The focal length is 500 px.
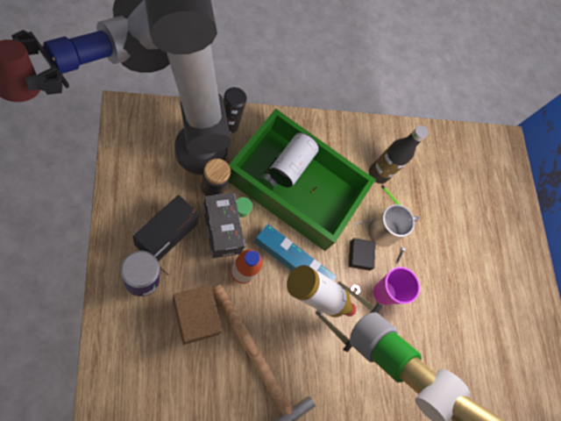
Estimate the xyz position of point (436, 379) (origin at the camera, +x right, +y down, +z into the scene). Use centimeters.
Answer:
(25.2, 27.3, 80.2)

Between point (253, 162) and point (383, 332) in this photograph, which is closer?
point (383, 332)

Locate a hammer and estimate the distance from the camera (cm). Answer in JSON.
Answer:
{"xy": [261, 363], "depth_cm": 104.9}

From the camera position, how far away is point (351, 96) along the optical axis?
2.380 m

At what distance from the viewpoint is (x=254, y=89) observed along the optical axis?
227.0 centimetres

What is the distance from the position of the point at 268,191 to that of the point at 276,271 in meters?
0.186

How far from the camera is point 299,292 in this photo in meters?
0.917

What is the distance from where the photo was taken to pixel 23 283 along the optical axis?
1.781m

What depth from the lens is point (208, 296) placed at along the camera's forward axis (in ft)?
3.319

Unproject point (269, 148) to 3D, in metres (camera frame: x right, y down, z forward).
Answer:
(-0.028, -0.156, 1.249)

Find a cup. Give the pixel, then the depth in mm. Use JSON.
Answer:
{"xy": [15, 72], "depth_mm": 755}

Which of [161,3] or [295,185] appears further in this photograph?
[295,185]

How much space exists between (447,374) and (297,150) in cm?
57.8

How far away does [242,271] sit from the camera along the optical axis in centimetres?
103.6

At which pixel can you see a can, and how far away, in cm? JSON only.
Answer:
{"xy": [234, 107], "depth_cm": 112.1}

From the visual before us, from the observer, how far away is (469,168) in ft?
4.498

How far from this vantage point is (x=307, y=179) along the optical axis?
124.4 cm

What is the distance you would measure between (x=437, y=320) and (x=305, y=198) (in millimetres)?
435

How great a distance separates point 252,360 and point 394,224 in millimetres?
489

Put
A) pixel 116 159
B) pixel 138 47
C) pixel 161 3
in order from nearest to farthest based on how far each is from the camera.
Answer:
pixel 161 3 → pixel 138 47 → pixel 116 159
